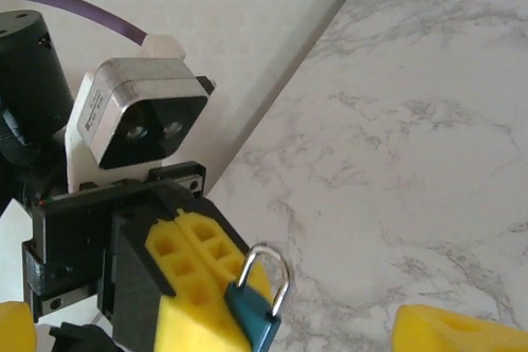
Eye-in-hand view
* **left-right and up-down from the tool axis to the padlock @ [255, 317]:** right 0.6 in / down 1.7 in
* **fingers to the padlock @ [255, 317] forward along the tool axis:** 1.8 in
